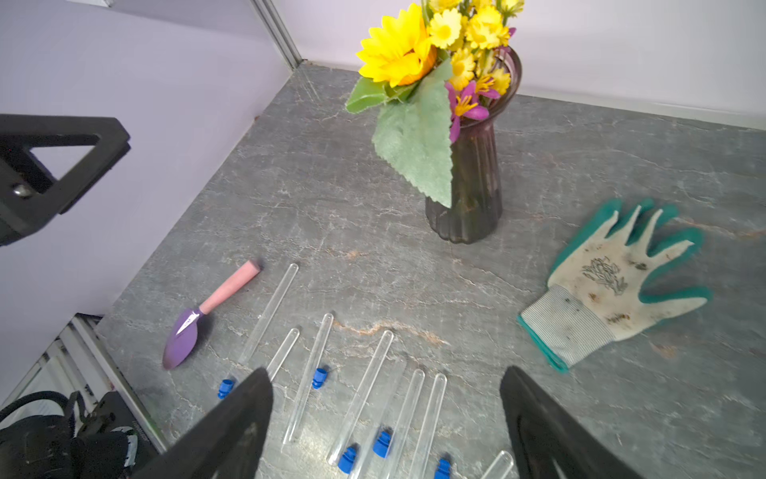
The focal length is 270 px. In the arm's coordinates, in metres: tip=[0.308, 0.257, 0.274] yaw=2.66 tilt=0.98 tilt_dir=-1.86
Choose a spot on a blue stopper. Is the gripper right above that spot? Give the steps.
Blue stopper: pixel (381, 444)
Going straight down, the gripper lands at: (445, 388)
Offset right in the picture ≈ -0.075 m
Offset up in the picture ≈ -0.053 m
Picture right, in the arm's axes = (cos(yaw), sin(yaw)) = (cos(2.66), sin(2.66)) = (-0.886, 0.463)
Picture up, in the arm's axes = (-sin(yaw), cos(yaw)) = (-0.463, -0.886)
Move = offset right * picture right + offset up * picture up = -0.075 * (-0.886, 0.463) + (-0.053) * (-0.463, -0.886) = (0.091, 0.012) m
Goal = tip + move = (0.308, 0.257) + (0.091, 0.012) = (0.399, 0.269) m
Distance to move = sqrt(0.091^2 + 0.012^2) = 0.092 m
Lined up (within 0.02 m)? 0.092 >= 0.02, so no
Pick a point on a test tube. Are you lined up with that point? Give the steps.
Test tube: pixel (264, 318)
Going straight down, the gripper lands at: (445, 388)
Offset right in the picture ≈ -0.270 m
Offset up in the picture ≈ 0.087 m
Picture right, in the arm's axes = (cos(yaw), sin(yaw)) = (cos(2.66), sin(2.66)) = (-0.886, 0.463)
Picture up, in the arm's axes = (-sin(yaw), cos(yaw)) = (-0.463, -0.886)
Move = offset right * picture right + offset up * picture up = -0.270 * (-0.886, 0.463) + 0.087 * (-0.463, -0.886) = (0.199, -0.202) m
Goal = tip + move = (0.308, 0.257) + (0.199, -0.202) = (0.507, 0.055) m
Distance to move = sqrt(0.199^2 + (-0.202)^2) = 0.284 m
Lined up (within 0.02 m)? 0.284 >= 0.02, so no
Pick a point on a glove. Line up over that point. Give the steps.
Glove: pixel (594, 310)
Going straight down, the gripper lands at: (445, 388)
Offset right in the picture ≈ 0.170 m
Offset up in the picture ≈ 0.073 m
Picture right, in the arm's axes = (cos(yaw), sin(yaw)) = (cos(2.66), sin(2.66)) = (-0.886, 0.463)
Picture up, in the arm's axes = (-sin(yaw), cos(yaw)) = (-0.463, -0.886)
Move = offset right * picture right + offset up * picture up = 0.170 * (-0.886, 0.463) + 0.073 * (-0.463, -0.886) = (-0.184, 0.014) m
Goal = tip + move = (0.308, 0.257) + (-0.184, 0.014) = (0.124, 0.271) m
Distance to move = sqrt((-0.184)^2 + 0.014^2) = 0.185 m
Lined up already (within 0.02 m)? 0.185 >= 0.02, so no
